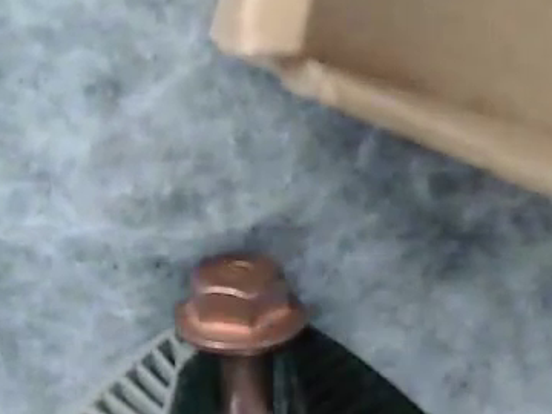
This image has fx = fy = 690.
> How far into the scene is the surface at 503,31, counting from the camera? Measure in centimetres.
11.4 cm
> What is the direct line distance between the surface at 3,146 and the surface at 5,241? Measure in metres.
0.015 m
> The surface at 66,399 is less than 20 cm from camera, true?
Yes
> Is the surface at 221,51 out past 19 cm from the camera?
No
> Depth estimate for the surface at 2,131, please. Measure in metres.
0.103 m
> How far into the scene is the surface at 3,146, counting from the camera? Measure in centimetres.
10.4 cm
